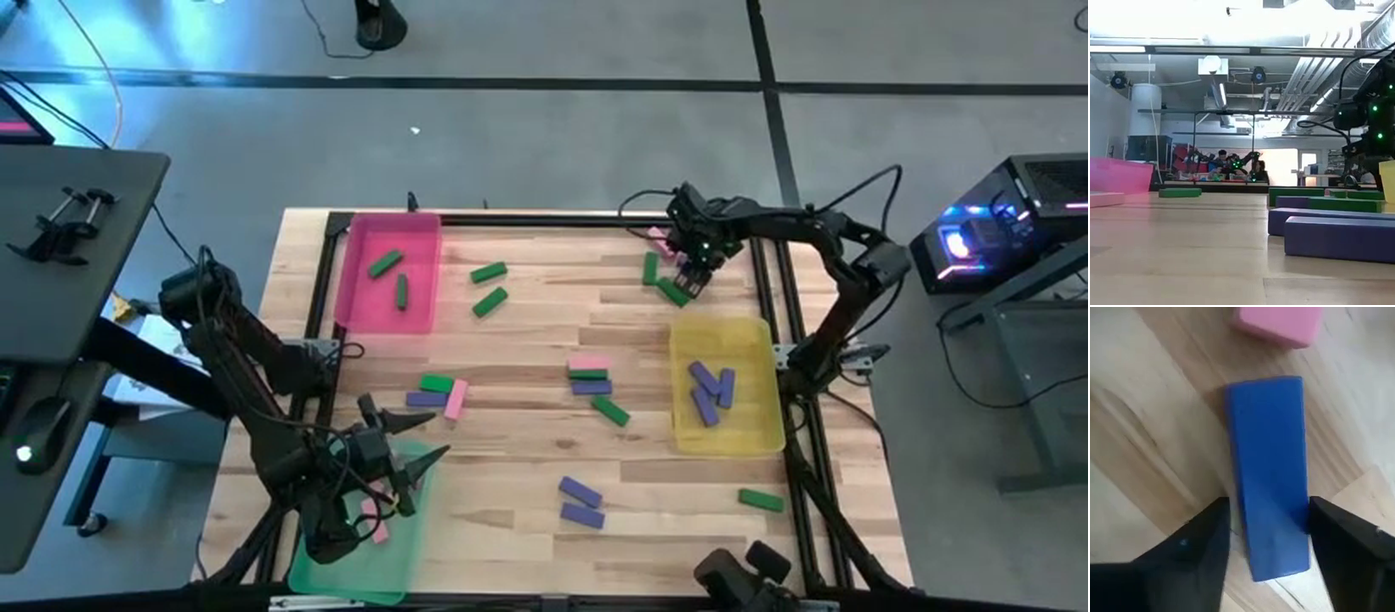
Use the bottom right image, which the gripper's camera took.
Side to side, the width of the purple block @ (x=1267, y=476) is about 25 mm.
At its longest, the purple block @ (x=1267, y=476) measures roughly 73 mm.
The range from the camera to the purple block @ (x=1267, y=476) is 95 mm.
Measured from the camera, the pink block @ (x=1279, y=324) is 90 mm away.
